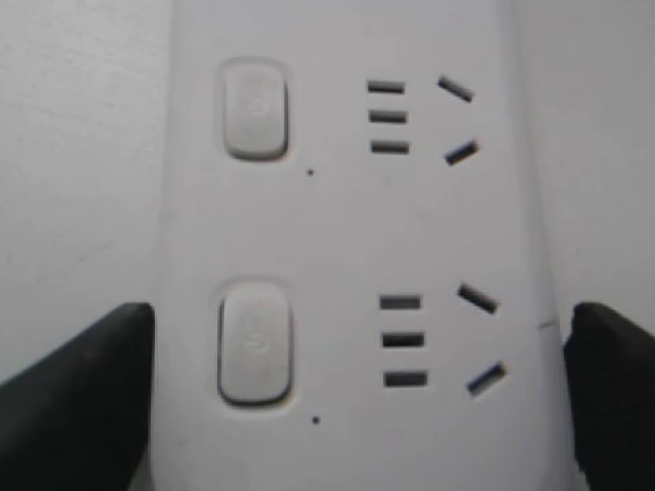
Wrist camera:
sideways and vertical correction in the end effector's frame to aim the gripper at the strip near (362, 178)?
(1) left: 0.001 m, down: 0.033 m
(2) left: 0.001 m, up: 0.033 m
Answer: (2)
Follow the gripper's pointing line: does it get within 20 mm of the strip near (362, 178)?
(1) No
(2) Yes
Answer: (1)
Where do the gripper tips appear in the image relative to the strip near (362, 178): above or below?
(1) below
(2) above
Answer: (1)
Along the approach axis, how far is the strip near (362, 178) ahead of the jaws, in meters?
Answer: 0.013 m
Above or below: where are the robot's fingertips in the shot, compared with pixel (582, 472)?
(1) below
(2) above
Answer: (2)
